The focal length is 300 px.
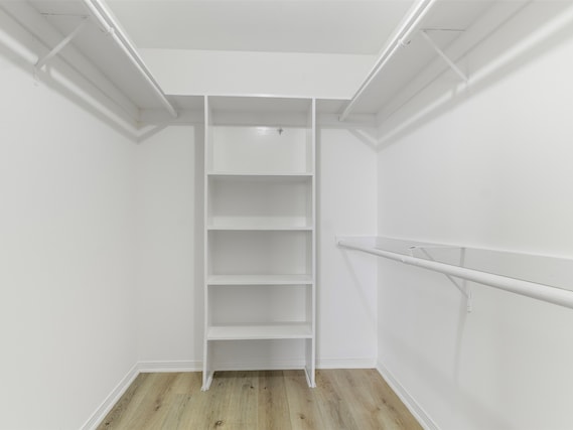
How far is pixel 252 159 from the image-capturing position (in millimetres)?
2204

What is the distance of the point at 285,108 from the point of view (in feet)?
7.02

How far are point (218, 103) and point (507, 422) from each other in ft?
7.15

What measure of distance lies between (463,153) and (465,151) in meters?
0.01

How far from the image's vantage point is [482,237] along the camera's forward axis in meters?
1.23

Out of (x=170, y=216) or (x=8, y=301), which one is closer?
(x=8, y=301)

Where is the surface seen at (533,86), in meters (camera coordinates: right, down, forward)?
(0.83, -0.43, 1.04)

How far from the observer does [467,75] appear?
4.40 feet

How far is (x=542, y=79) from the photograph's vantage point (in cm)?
100

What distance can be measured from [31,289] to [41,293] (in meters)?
0.06

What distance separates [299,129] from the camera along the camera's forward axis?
2.24m

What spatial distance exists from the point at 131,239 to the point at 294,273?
1175 mm

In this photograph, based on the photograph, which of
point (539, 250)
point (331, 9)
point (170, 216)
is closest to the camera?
point (539, 250)

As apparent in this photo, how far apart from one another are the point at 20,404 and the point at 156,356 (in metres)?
1.12

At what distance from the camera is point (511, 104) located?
1.12 metres

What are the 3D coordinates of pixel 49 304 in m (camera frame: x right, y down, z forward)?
(-0.99, 0.37, 1.19)

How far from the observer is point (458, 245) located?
136cm

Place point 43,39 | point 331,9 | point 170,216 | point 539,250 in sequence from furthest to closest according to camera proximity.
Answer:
point 170,216 → point 331,9 → point 43,39 → point 539,250

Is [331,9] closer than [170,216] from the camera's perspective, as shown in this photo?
Yes

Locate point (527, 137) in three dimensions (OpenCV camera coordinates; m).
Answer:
(0.82, -0.26, 1.05)

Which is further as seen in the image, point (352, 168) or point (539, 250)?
point (352, 168)

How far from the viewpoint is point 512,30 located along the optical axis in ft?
3.68

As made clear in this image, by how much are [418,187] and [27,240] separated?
1862mm
